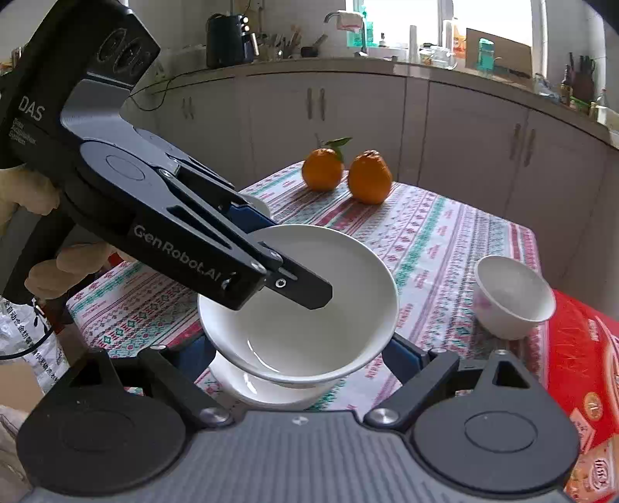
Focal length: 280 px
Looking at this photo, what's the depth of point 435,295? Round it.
Approx. 31 centimeters
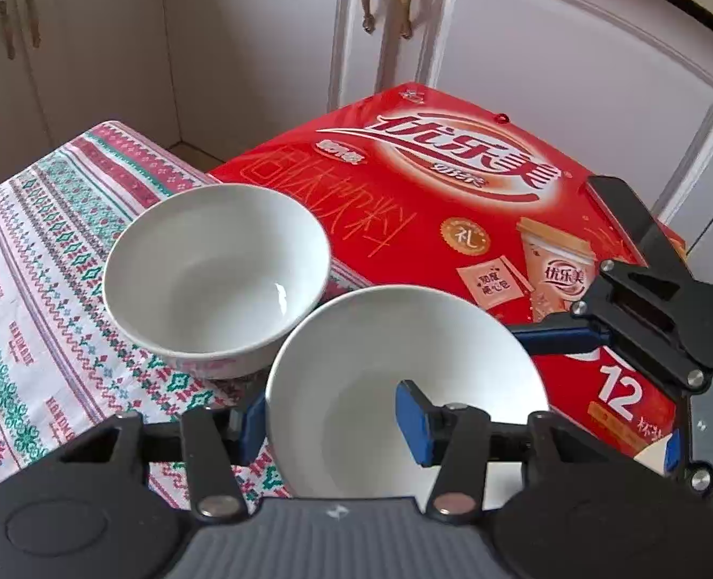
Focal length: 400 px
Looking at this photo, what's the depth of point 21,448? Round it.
Approx. 14 centimeters
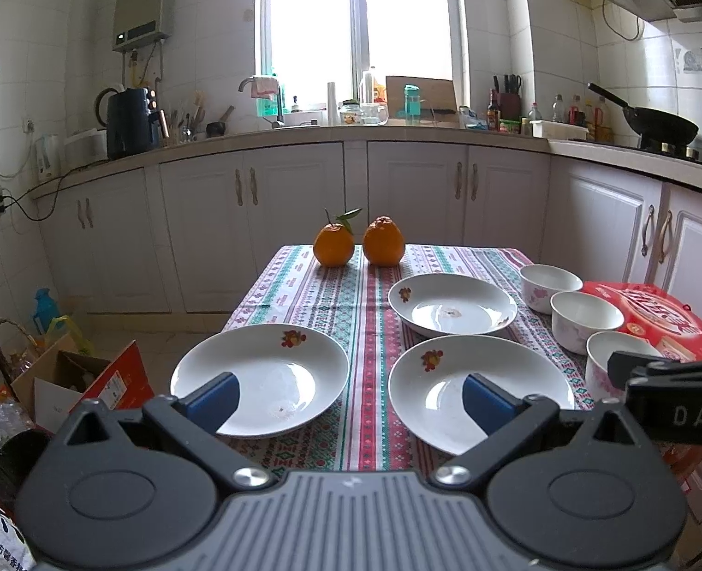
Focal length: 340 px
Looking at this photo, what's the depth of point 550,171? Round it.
Approx. 117 centimeters
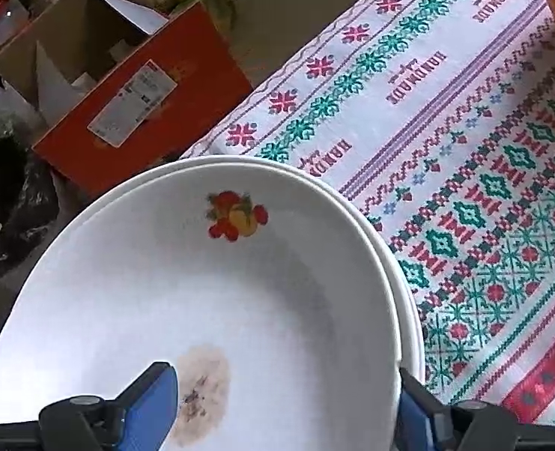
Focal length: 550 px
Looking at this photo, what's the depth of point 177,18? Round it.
Approx. 71 centimeters
